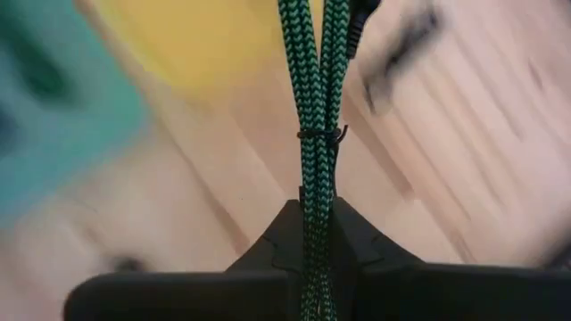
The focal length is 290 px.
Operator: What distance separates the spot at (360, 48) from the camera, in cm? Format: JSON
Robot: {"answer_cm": 24.8}
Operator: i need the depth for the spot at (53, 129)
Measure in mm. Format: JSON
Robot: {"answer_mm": 211}
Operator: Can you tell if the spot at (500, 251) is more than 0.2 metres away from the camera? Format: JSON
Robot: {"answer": true}
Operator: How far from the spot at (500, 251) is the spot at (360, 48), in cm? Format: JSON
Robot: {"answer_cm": 21.6}
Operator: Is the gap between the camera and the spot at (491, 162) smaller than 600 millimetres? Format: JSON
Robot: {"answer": true}
